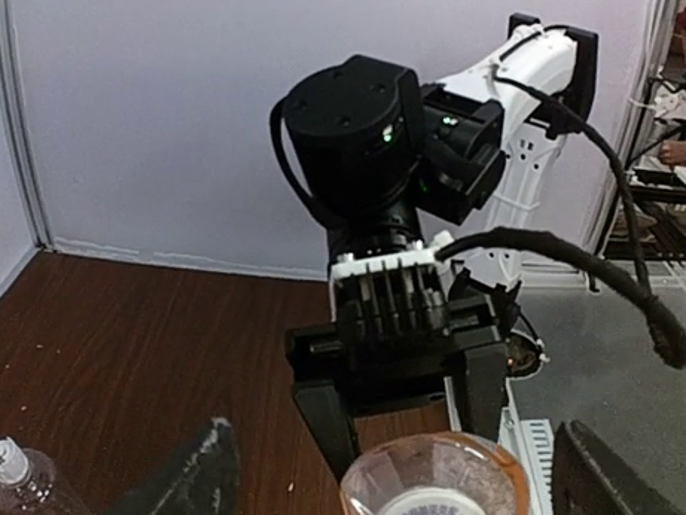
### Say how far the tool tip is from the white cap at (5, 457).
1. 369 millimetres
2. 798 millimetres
1

